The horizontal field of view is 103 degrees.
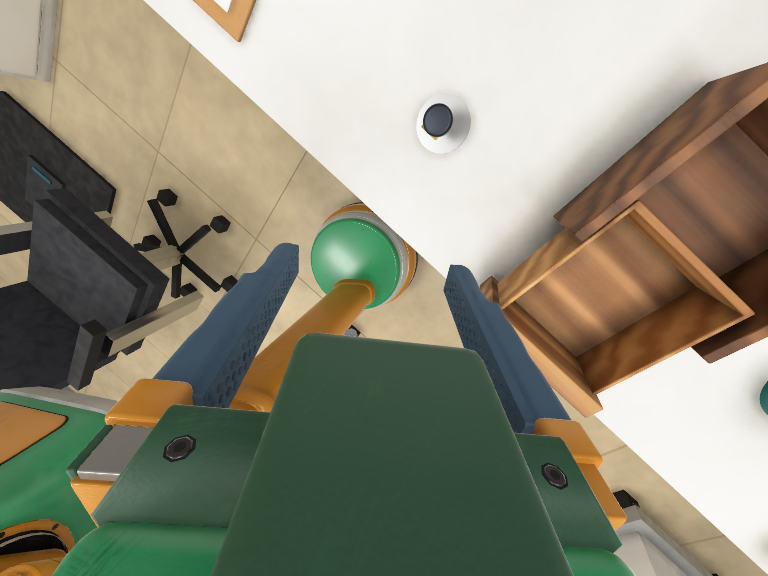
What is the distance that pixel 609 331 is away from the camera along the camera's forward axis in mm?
411

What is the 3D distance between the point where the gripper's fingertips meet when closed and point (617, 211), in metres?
0.257

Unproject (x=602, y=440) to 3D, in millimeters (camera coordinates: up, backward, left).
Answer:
(-657, -1321, -941)

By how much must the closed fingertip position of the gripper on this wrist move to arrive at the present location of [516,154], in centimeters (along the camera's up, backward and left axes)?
(15.6, -21.4, -17.1)

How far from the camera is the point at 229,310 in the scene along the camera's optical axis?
0.337ft

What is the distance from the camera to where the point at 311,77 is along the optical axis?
1.370ft

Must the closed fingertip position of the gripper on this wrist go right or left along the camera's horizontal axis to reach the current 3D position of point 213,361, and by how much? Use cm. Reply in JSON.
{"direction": "left", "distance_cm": 4.1}

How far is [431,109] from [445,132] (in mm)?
29

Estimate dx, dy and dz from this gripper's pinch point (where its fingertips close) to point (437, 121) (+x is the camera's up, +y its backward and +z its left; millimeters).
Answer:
(176, -176, -65)

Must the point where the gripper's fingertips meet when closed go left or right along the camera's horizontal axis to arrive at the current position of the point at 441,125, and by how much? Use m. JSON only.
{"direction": "right", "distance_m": 0.070}

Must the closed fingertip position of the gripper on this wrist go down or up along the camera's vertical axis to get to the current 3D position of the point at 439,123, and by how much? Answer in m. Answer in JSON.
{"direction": "up", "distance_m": 0.174}

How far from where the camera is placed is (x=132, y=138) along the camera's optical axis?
56.56 inches

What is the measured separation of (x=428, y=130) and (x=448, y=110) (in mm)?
28

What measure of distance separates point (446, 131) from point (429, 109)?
3.0 centimetres

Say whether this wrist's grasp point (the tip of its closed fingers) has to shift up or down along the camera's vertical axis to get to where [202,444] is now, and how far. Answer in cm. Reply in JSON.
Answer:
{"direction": "down", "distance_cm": 3.8}

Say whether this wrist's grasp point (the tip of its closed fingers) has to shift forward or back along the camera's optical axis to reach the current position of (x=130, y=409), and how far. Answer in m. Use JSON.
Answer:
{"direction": "back", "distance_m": 0.103}

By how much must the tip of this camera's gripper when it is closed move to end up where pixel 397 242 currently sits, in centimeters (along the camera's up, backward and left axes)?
(15.0, -91.7, -5.3)

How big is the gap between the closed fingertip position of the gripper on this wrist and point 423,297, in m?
1.157

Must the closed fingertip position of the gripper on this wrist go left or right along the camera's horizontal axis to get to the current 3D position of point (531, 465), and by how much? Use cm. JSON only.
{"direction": "right", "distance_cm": 3.4}

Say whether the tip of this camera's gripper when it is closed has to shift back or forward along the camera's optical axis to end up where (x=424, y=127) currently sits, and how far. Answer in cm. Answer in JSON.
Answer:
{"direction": "forward", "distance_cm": 18.3}
